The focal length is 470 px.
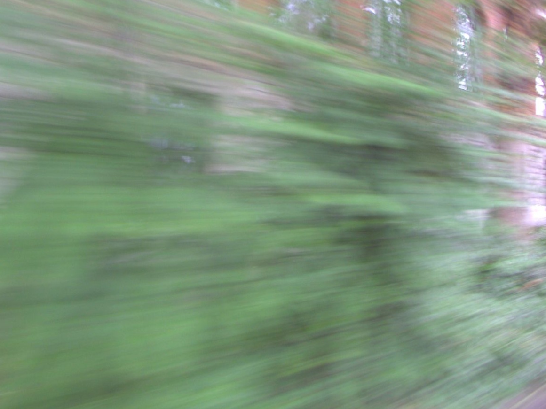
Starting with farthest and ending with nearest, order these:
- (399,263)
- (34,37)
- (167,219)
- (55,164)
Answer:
(55,164), (399,263), (167,219), (34,37)

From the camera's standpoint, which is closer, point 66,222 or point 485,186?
point 66,222

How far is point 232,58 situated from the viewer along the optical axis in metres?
1.05

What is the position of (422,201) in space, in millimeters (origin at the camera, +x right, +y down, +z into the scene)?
(877, -15, 2712)

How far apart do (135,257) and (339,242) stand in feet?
5.06

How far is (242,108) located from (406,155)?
4.17 ft

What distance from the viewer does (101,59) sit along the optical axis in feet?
5.81

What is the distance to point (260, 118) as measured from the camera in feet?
7.65

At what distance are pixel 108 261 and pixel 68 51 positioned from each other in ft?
2.28

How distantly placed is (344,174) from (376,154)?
256 mm

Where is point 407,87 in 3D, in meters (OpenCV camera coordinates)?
(0.79, -0.67, 2.72)

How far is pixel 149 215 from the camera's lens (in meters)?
1.96

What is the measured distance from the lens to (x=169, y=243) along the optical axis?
1594 millimetres

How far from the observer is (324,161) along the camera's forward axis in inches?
106

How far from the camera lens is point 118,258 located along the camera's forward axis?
1.59m

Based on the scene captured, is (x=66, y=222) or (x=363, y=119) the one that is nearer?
(x=66, y=222)

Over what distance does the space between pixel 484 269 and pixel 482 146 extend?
378 cm

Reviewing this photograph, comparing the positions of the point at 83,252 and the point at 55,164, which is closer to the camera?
the point at 83,252

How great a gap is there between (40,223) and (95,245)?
18 cm

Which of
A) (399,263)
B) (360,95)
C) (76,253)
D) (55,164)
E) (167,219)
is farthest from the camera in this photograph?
(55,164)

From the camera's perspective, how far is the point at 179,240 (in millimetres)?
1614

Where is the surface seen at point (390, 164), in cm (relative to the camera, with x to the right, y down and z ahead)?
(76, -25, 298)

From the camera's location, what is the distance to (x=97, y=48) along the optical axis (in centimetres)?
162
